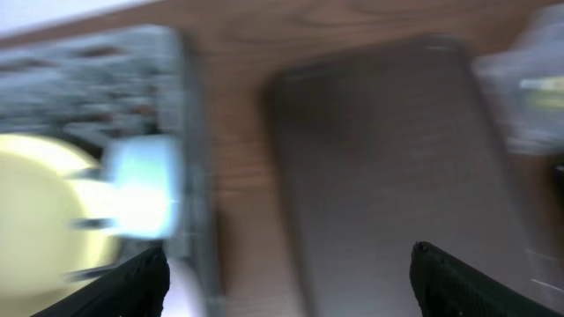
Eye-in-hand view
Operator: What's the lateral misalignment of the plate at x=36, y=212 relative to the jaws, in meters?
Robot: left: 0.271 meters
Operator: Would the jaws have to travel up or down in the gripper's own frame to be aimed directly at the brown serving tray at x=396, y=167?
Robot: down
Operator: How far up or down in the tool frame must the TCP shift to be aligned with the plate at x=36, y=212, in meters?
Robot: down: 0.118 meters
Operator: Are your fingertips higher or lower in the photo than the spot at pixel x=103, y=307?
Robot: higher
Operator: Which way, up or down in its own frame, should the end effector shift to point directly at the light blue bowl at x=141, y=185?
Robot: down
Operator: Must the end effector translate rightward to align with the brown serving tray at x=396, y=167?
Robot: yes
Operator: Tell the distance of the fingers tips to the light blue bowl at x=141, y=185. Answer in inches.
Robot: 8.6 inches
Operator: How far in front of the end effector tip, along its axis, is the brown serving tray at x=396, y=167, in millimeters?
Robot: 254 millimeters
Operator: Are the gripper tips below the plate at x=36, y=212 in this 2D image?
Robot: yes
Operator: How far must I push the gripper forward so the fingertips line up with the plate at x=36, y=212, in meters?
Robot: 0.182 meters
